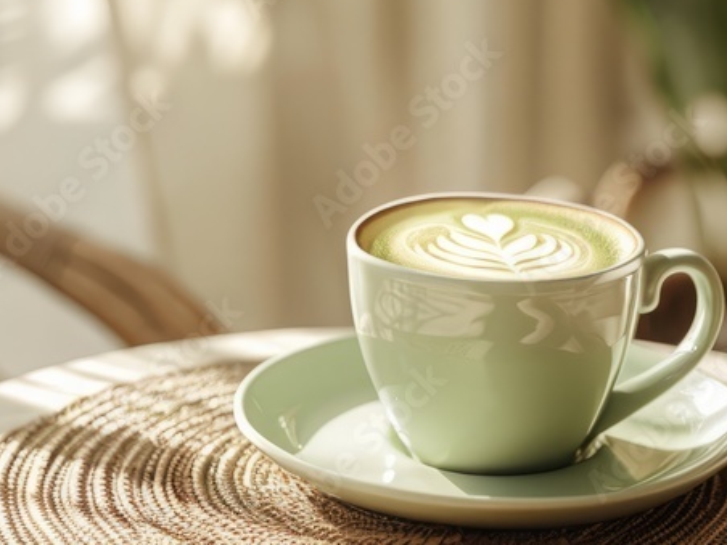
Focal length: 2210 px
[request] Tell me how wide the cup handle located at x=684, y=349 is. [cm] Reply in plain English.
[reply] The cup handle located at x=684, y=349: about 2.4cm.
[request] real length of the saucer located at x=391, y=481 (cm)? Reply in plain English.
[reply] It measures roughly 14.8cm.
[request] I'm curious how wide the light green cup located at x=512, y=325 is. [cm] Reply in plain English.
[reply] It's about 8.2cm across.
[request] I'd like the real length of the cup handle located at x=684, y=349, please. [cm] Reply in plain English.
[reply] Somewhere around 6.5cm.
